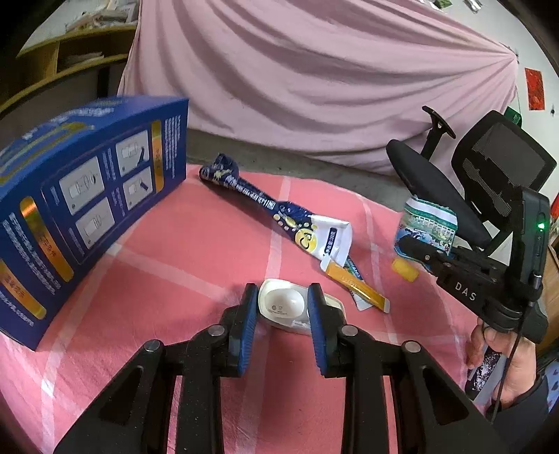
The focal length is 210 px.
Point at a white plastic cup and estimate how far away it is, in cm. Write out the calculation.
Position in the image: (285, 304)
Edge pixels: (281, 329), (291, 282)
Size in pixels = √((291 − 281)² + (329 − 282)²) = 48 px
Actual size ≈ 2.8 cm
Depth = focal length × actual size / size in pixels = 210 × 2.8 / 48 = 12.2 cm
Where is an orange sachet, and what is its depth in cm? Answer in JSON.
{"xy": [353, 283], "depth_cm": 15.9}
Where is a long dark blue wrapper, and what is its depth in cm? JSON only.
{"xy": [266, 206], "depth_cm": 16.4}
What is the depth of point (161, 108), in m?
0.101
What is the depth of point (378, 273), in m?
0.190
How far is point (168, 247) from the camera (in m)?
0.127
